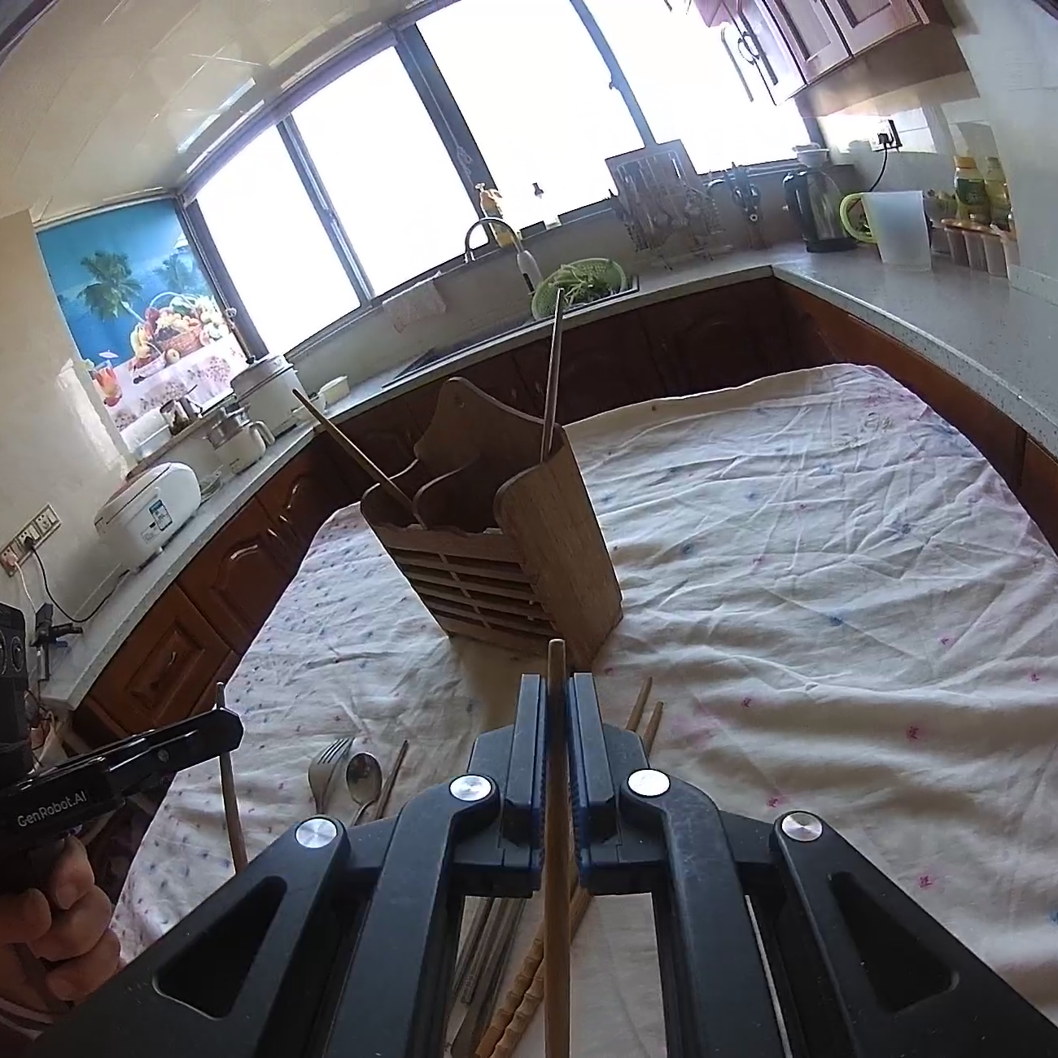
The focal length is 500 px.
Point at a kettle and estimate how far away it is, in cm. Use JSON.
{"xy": [813, 196], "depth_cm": 88.1}
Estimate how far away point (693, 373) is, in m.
1.206
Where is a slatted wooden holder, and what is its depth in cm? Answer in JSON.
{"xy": [500, 548], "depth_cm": 27.6}
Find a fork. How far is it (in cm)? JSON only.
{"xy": [325, 766], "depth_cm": 32.1}
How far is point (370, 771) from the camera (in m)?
0.307
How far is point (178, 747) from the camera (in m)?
0.153
